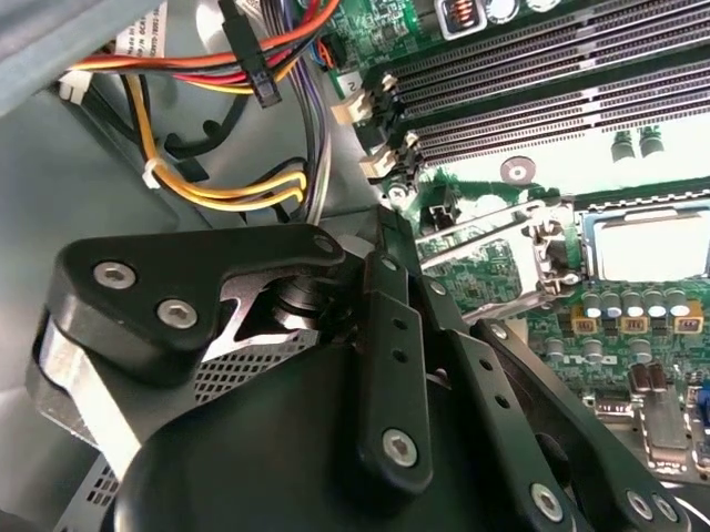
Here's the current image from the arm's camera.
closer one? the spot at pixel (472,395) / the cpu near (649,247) The spot at pixel (472,395)
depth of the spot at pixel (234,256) 9.4 centimetres
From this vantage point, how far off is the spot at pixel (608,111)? 11.9 centimetres
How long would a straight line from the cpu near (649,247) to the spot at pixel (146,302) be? 15.5 centimetres
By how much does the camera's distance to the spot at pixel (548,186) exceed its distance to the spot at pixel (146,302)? 7.7 centimetres
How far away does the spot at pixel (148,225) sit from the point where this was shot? 20.0 centimetres
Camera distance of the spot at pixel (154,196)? 20.5 centimetres
